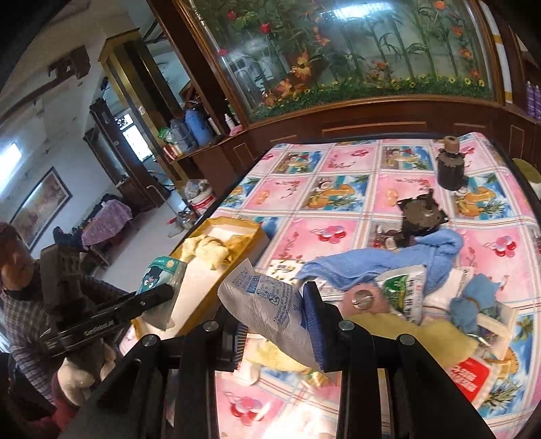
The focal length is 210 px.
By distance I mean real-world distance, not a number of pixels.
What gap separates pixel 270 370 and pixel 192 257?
12.10 inches

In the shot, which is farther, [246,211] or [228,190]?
[228,190]

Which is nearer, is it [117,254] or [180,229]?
[180,229]

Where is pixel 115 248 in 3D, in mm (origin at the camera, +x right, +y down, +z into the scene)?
(-3114, 316, 3170)

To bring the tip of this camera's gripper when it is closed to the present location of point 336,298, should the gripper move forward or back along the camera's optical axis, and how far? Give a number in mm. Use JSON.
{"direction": "forward", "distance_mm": 118}

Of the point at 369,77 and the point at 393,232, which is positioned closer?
the point at 393,232

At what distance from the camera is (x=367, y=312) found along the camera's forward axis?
0.666ft

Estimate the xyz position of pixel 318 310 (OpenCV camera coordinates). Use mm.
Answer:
(20, 37, 92)

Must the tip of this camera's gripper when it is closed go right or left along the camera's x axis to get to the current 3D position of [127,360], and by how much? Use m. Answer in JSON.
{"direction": "left", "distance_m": 0.056}

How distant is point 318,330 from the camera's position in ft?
0.26

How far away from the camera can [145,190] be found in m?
3.26

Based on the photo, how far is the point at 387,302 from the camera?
0.20 metres

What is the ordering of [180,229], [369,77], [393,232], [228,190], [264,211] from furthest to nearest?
[180,229] → [369,77] → [228,190] → [264,211] → [393,232]

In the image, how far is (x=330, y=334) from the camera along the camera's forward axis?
7.6 cm

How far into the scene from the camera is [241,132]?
144.7 cm

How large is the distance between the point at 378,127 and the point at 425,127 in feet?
0.98

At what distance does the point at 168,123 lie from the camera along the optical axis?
5.990 feet

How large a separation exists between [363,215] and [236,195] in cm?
35.1

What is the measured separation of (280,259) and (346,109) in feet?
3.66

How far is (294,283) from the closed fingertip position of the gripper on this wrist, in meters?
0.15

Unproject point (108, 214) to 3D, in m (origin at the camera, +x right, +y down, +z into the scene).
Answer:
(-2.881, -0.314, 2.721)

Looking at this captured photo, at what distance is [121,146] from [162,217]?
1589 mm

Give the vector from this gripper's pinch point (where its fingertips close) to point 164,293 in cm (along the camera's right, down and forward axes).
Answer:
(-11.9, 2.8, 6.3)

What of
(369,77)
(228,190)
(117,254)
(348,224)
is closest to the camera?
(348,224)

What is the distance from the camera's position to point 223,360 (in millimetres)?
68

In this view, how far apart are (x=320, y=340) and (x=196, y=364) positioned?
1.88 inches

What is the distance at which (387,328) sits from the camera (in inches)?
6.68
